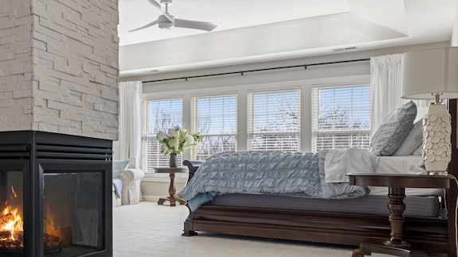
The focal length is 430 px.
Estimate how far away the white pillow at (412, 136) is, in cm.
344.1
